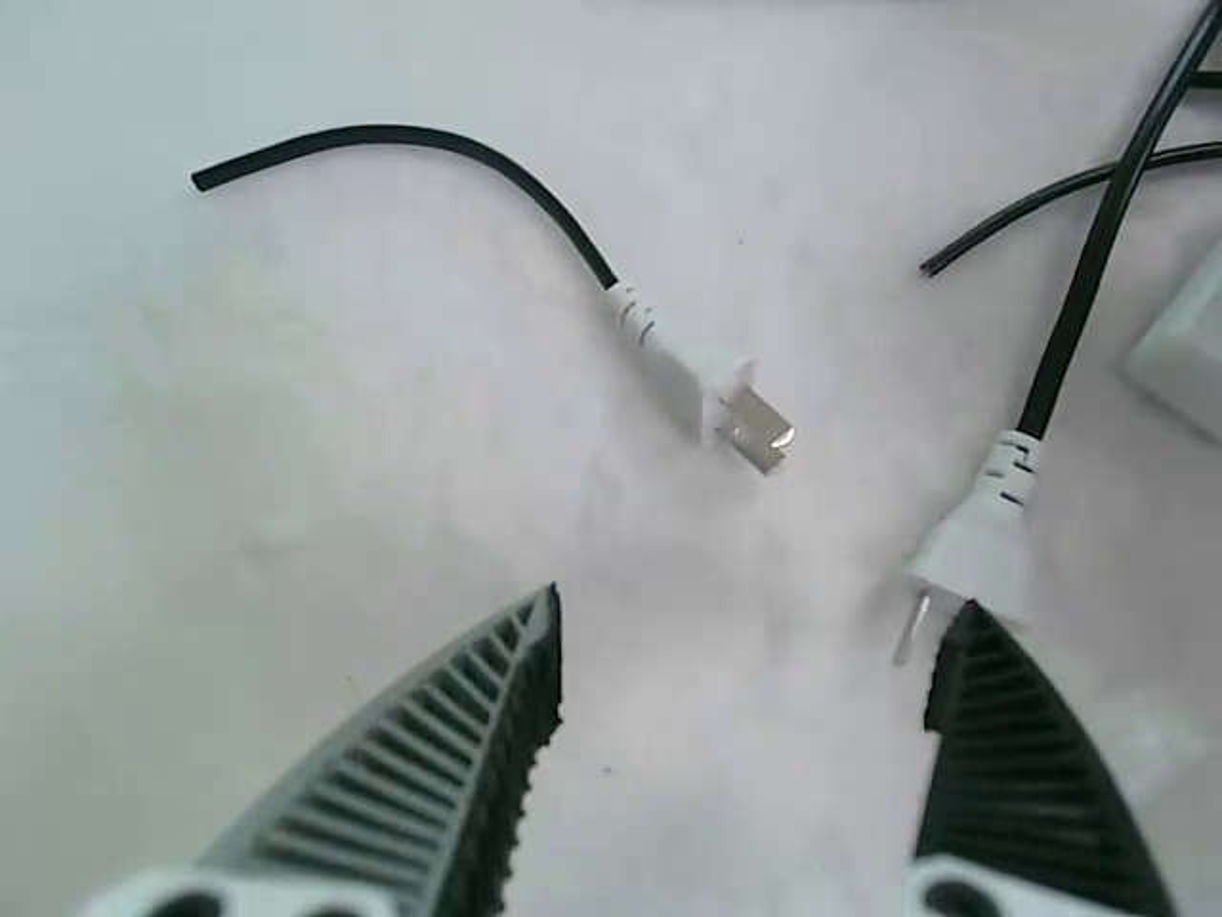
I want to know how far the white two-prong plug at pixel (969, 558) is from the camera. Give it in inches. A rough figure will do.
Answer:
6 in or so.
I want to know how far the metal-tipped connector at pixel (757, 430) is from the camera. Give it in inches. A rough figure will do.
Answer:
7 in or so.
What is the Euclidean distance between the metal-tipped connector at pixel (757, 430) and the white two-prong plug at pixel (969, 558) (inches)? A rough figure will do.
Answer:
It's about 2 in.
